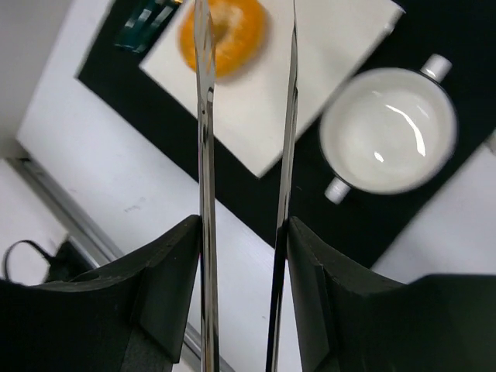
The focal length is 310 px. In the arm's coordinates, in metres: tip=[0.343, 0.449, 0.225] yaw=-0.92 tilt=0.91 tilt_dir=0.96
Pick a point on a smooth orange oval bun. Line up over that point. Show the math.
Smooth orange oval bun: at (238, 19)
Spot straight below the gripper: (315, 199)
Gap right in the picture ≈ -0.069 m
Gap up in the picture ≈ 0.182 m
Picture right, in the arm's axes = (cos(yaw), sin(yaw)) = (cos(-0.92), sin(-0.92)) = (0.606, -0.796)
Picture up, in the arm's axes = (-sin(yaw), cos(yaw)) = (0.796, 0.606)
Move = gap right · picture right + gap up · picture up = -0.069 · (0.606, -0.796) + 0.182 · (0.796, 0.606) = (0.103, 0.165) m
Target = tip + move = (0.343, 0.449) + (0.103, 0.165) = (0.446, 0.614) m
Length of the move = √(0.103² + 0.165²) = 0.195 m
Lined up to begin with (within 0.02 m)? 0.195 ≥ 0.02, so no
